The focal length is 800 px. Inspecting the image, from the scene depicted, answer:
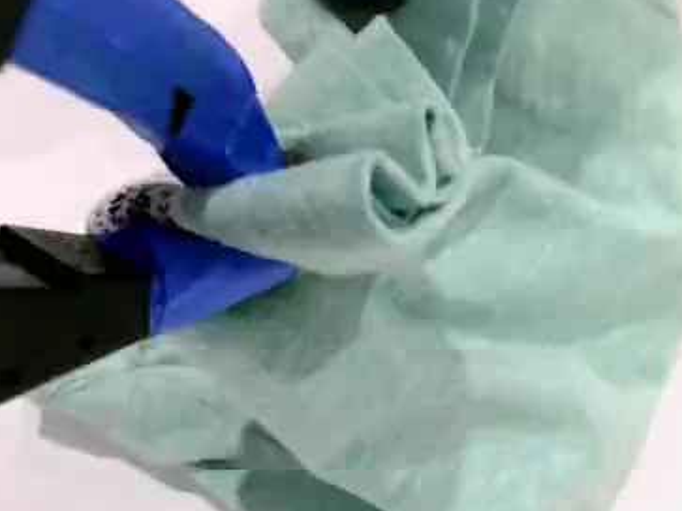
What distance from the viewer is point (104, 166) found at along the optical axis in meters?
0.259

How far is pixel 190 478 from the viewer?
18.1 centimetres

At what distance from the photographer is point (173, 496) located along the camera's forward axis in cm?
17.9

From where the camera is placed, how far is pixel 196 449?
182 mm

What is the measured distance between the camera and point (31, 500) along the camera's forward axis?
0.627 feet

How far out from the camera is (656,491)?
0.149 meters

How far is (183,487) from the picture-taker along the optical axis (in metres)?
0.180

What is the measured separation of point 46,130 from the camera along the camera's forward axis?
0.278m
